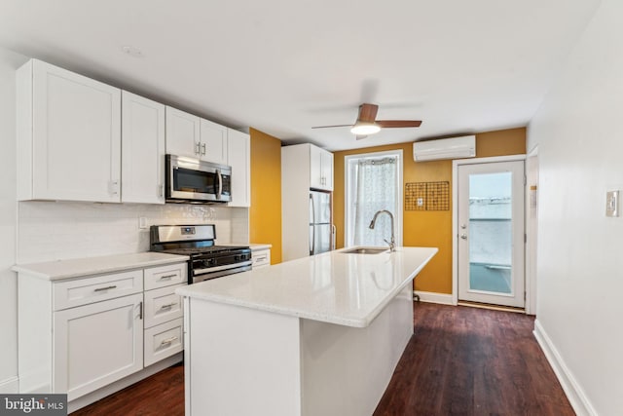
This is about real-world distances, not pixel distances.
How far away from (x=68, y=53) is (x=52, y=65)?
0.14 m

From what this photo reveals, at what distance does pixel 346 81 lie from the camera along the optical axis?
2625 mm

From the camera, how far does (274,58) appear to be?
226 centimetres

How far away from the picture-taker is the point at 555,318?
8.41ft

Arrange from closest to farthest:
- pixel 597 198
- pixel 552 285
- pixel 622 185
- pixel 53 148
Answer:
pixel 622 185 → pixel 597 198 → pixel 53 148 → pixel 552 285

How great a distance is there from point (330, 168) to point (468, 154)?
76.5 inches

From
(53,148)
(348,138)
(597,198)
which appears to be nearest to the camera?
(597,198)

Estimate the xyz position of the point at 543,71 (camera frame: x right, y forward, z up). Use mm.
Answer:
(1783, 2459, 1047)

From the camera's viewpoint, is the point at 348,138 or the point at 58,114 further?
the point at 348,138

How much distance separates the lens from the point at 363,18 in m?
1.80

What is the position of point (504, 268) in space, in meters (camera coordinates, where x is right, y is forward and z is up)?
(2.52, 4.17, -0.79)

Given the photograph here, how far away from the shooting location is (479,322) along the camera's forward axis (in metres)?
3.63

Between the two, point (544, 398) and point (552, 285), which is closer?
point (544, 398)

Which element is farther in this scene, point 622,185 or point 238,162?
point 238,162

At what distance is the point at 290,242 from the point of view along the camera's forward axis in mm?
4414

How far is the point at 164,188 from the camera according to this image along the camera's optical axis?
283 centimetres

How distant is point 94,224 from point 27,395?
1.19 meters

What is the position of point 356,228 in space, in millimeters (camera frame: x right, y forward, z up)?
(743, 5258, -336)

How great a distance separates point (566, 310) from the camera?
226cm

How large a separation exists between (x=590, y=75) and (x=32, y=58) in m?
3.43

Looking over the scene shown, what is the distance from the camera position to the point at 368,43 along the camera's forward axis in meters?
2.07

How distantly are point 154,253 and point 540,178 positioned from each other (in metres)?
3.65

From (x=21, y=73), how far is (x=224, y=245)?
2.26 metres
